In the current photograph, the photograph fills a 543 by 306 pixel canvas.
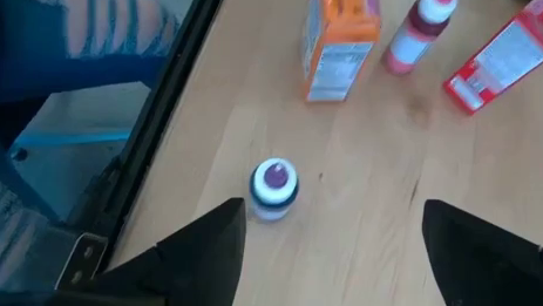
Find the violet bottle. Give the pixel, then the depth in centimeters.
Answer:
(273,183), 24.1 centimeters

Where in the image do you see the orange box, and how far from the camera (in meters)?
[340,25], 0.253 meters

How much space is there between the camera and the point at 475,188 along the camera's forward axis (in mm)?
348

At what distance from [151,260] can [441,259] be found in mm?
67

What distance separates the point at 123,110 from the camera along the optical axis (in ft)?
3.88

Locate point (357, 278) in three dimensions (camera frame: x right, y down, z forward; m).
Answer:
(0.073, 0.107, 0.320)

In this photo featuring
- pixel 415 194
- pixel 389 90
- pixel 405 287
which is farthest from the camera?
pixel 389 90

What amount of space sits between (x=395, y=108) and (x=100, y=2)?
1.753 ft

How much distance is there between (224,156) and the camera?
349 mm

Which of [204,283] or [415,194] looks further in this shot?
[415,194]

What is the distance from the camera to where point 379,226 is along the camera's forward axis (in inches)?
13.13

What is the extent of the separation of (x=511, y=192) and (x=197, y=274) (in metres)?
0.37

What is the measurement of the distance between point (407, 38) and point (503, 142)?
148 mm

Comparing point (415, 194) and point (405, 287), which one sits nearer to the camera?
point (405, 287)

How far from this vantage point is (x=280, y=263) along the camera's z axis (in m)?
0.32

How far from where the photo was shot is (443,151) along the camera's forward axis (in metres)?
0.36

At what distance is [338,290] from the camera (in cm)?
31.6

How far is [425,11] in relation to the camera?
303mm

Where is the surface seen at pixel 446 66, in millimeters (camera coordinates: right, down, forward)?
(185, -92, 388)
